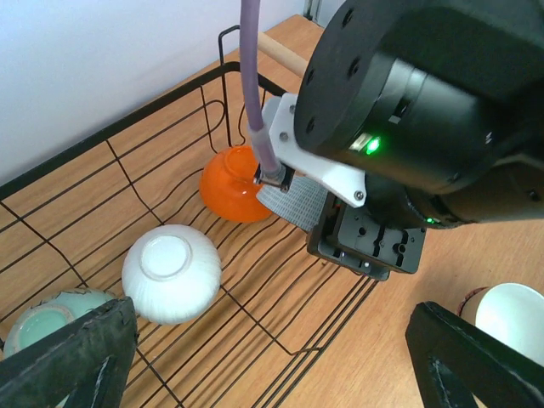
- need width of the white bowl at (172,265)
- ~10.7 cm
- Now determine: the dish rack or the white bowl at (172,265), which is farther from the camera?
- The dish rack
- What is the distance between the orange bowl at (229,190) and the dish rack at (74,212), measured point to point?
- ~22.9 cm
